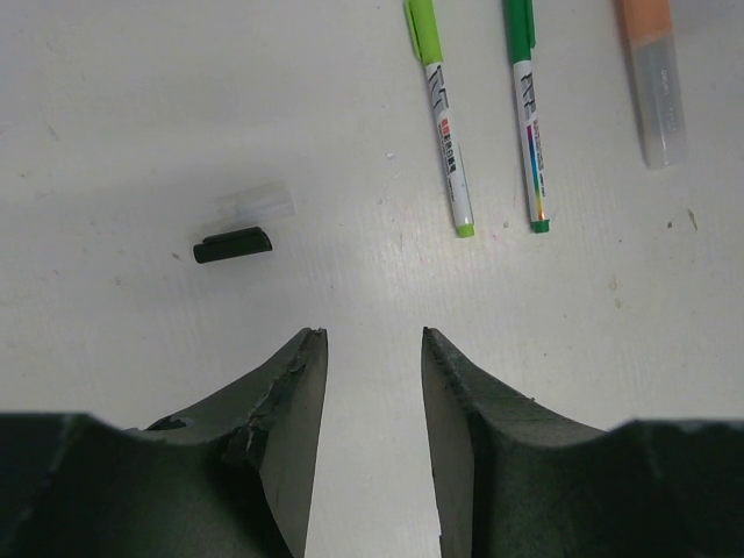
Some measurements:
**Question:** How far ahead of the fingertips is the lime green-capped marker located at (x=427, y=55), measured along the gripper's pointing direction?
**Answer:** 18.2 cm.

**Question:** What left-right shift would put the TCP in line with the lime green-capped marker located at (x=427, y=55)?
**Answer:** Right 2.9 cm.

